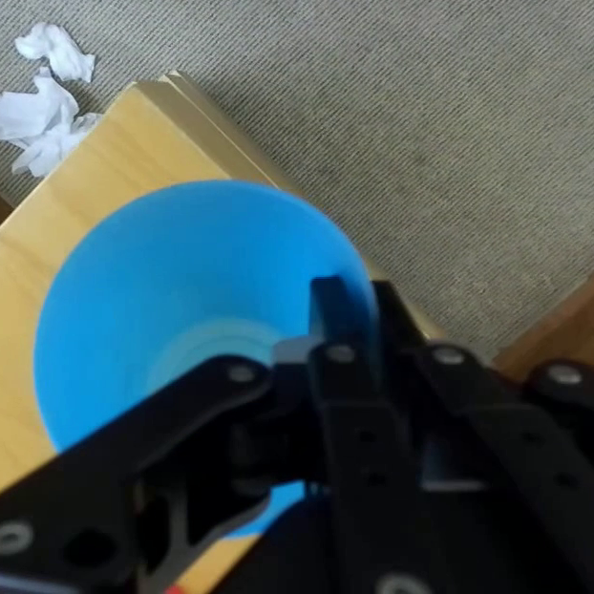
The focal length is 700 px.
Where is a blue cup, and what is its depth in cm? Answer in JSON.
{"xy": [180, 286], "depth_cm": 18.5}
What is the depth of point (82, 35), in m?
1.030
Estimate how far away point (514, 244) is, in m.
1.095
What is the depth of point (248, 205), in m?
0.176
